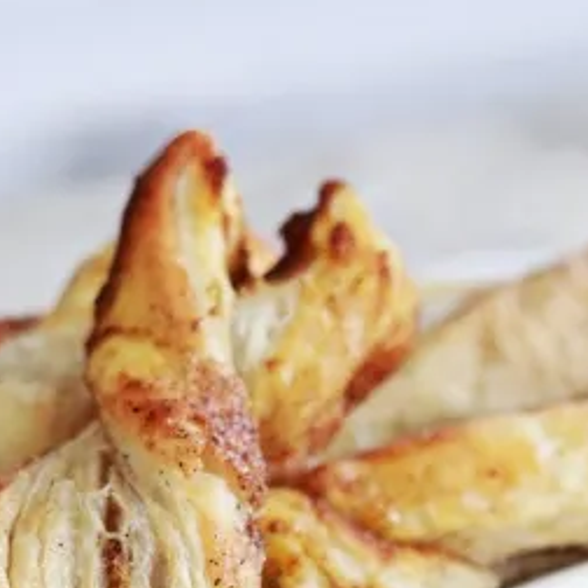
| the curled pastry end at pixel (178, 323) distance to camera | 44 cm |
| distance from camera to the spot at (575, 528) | 47 cm |
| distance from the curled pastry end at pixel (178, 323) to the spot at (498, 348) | 7 cm |
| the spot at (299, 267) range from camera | 47 cm |
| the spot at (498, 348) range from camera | 50 cm |
